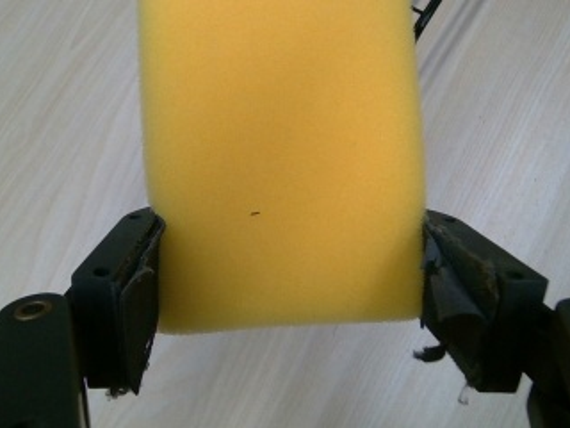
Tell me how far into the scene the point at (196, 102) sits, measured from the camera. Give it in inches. 3.6 inches
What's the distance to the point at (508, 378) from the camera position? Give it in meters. 0.075 meters
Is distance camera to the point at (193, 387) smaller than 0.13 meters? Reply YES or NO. NO
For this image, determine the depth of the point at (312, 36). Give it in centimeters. 9.3 centimeters
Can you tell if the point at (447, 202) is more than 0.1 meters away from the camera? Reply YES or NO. YES
